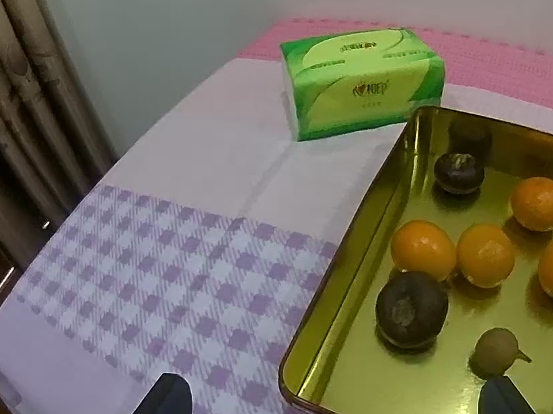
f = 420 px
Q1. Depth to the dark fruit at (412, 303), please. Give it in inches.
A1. 8.6 inches

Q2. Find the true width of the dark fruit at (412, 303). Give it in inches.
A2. 1.5 inches

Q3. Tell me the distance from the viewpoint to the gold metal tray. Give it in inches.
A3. 8.4 inches

